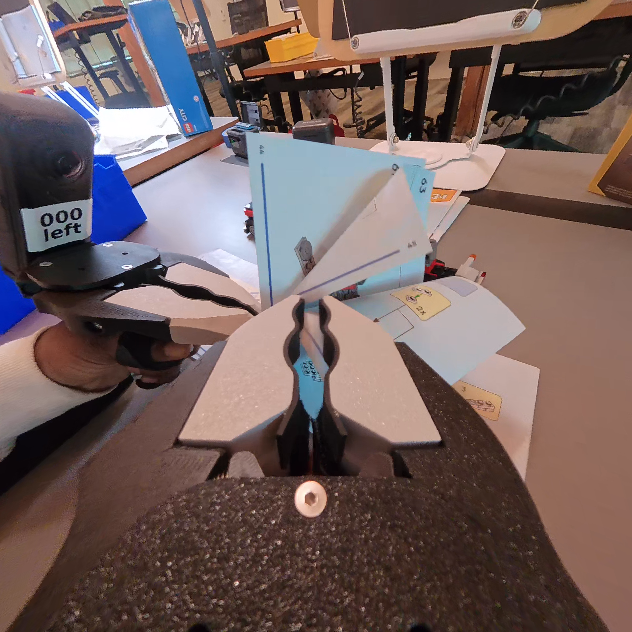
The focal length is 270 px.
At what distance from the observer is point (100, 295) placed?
0.490 feet

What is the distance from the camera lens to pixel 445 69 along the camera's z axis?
11.463ft

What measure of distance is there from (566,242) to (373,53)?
343 mm

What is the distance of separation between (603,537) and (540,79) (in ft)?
6.23

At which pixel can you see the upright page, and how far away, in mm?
[325, 205], 120 mm

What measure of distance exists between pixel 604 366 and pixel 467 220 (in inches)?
8.29

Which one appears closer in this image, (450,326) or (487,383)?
(450,326)

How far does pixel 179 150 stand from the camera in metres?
0.64

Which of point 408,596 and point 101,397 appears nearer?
point 408,596

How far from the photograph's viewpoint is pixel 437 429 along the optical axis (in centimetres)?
6.7

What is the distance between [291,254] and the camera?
13.1cm

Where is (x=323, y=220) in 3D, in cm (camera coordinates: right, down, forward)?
(0.3, -4.5, 12.4)

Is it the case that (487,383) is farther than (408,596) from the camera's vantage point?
Yes

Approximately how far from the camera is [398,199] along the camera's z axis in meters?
0.12

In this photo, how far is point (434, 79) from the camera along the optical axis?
3.57 metres

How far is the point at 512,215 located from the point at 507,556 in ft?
1.26

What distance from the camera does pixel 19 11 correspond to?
2.333 feet

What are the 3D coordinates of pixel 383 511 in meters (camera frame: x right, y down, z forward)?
(0.012, 0.036, 0.049)
